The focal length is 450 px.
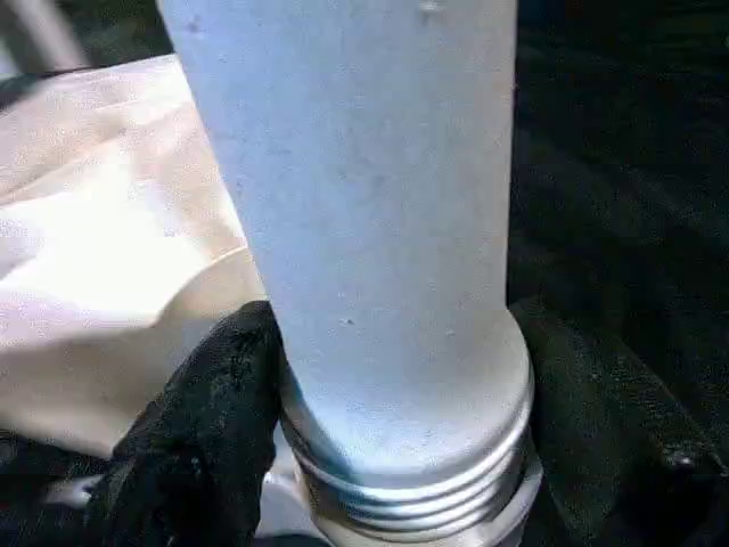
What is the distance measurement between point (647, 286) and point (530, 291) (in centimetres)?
4.3

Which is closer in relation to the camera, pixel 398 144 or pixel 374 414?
pixel 398 144

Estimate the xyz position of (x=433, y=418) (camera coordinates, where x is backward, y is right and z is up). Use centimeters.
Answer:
(-7.3, 1.1, -2.2)

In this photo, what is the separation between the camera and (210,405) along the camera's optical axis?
0.07 m

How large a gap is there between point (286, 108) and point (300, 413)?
0.05m

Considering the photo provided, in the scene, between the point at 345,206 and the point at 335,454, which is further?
the point at 335,454

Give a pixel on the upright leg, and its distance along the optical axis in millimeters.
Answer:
[365,227], 55 millimeters

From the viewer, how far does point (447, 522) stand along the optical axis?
0.08 metres

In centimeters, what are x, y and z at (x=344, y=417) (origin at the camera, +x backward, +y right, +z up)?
(-7.5, -0.3, -2.3)

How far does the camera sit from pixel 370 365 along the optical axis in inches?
2.66

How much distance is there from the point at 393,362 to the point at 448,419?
1.6 cm

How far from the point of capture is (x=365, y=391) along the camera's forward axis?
71 millimetres

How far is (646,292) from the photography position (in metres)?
0.17

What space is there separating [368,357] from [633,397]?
0.04 meters

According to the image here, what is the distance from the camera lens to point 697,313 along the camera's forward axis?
0.513 feet

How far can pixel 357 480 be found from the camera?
0.08m

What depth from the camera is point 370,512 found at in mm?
82
